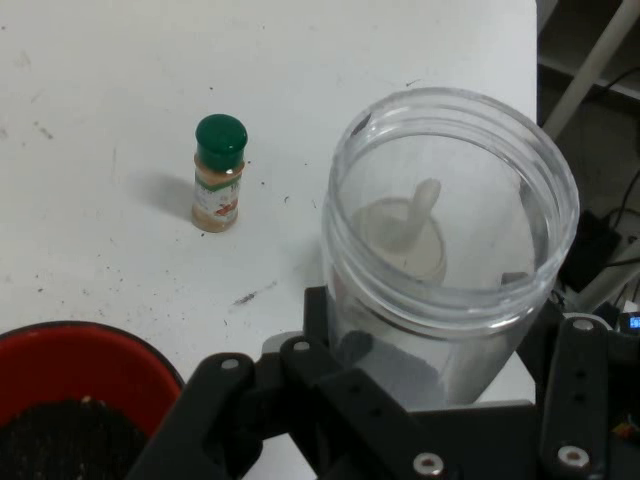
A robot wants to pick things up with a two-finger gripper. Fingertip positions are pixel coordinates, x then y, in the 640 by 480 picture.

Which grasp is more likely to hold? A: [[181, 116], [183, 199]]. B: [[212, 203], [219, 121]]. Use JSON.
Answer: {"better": "B", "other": "slips"}

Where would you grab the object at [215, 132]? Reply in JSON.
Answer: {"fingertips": [[178, 155], [258, 166]]}

